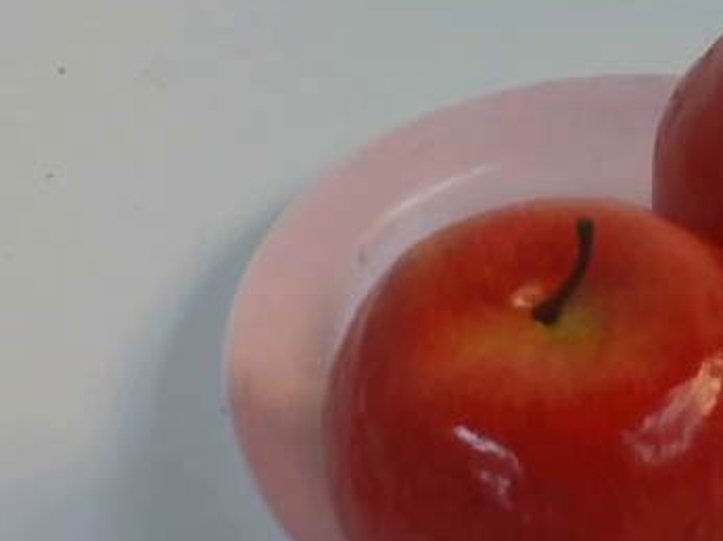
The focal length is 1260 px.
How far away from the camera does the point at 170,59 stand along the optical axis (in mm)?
385

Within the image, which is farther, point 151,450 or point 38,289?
point 38,289

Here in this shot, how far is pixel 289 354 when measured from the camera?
0.280 m

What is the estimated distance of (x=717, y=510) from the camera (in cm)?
18.7

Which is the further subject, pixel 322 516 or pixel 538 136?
pixel 538 136

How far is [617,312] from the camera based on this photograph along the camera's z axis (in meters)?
0.196

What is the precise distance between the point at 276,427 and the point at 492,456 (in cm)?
8.6

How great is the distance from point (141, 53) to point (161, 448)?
15.5 centimetres

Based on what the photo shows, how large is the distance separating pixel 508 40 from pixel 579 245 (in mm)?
188

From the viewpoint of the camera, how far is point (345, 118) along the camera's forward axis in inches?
14.14

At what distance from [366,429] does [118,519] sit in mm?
84

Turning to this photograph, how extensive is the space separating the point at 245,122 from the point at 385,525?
0.185 m

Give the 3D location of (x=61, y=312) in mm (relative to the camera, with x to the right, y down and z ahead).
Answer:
(-71, 10, 308)

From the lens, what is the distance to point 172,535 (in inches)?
10.18

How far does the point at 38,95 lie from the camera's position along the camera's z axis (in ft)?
1.230

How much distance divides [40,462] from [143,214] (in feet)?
0.265

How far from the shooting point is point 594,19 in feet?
1.278

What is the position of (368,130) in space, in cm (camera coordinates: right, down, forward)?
(0.2, -3.9, 35.4)

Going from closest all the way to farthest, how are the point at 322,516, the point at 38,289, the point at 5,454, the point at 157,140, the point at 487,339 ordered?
the point at 487,339
the point at 322,516
the point at 5,454
the point at 38,289
the point at 157,140

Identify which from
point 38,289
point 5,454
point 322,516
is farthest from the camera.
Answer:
point 38,289

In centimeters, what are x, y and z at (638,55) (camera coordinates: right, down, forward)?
(8.2, -6.4, 37.4)

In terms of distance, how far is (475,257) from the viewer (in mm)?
206

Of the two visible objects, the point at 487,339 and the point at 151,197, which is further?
the point at 151,197
